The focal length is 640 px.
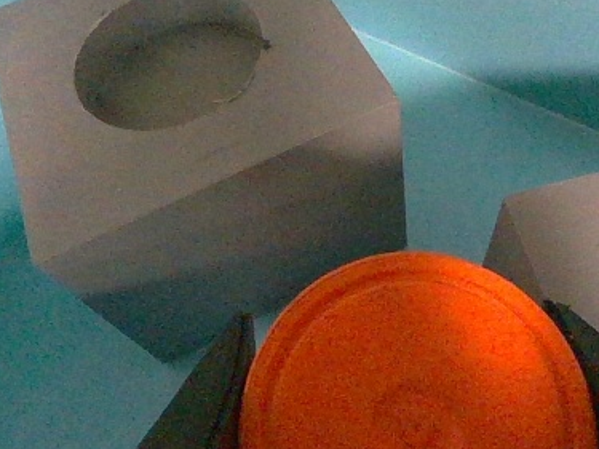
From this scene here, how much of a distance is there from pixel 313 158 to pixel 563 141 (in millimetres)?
121

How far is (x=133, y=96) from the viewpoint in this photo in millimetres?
174

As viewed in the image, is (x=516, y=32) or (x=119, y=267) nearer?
(x=119, y=267)

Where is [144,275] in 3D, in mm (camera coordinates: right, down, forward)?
(-39, 13, 163)

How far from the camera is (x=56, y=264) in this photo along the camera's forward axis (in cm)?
14.5

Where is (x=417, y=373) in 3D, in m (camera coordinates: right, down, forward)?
(0.016, 0.019, 0.085)

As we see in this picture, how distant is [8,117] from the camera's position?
0.542 feet

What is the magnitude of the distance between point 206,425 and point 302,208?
0.098m

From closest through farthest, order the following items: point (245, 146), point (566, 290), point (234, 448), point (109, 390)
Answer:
1. point (234, 448)
2. point (566, 290)
3. point (245, 146)
4. point (109, 390)

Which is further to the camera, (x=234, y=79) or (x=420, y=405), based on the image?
(x=234, y=79)

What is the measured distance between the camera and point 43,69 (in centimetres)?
17.2

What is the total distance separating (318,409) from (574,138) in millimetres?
183

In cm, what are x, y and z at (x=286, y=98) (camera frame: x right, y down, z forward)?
(-0.3, -3.1, 15.4)

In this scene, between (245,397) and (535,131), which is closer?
(245,397)

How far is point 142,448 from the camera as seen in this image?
2.90 inches

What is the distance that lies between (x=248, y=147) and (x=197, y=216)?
2.1 cm

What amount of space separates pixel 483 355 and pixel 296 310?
2.6 centimetres

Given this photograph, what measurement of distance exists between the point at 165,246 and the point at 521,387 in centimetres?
9.7

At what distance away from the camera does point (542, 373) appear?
83 mm

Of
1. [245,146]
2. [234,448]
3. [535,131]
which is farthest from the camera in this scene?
[535,131]

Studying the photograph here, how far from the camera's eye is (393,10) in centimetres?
24.7

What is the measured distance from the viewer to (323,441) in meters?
0.083

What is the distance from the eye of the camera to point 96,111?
6.53 inches
